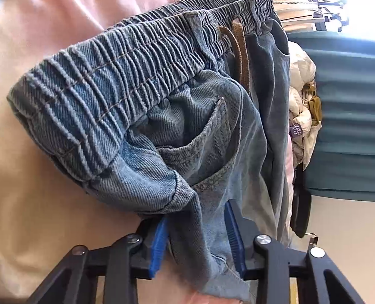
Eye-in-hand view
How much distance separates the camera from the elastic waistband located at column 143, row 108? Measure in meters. Around 0.086 m.
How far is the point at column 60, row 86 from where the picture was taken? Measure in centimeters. About 5.2 cm from the camera.
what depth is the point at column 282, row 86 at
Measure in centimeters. 25.5 cm, roughly.
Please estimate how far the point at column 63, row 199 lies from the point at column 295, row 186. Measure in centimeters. Around 213.8 cm.
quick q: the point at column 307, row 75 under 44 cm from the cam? nope
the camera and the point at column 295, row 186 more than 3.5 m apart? nope
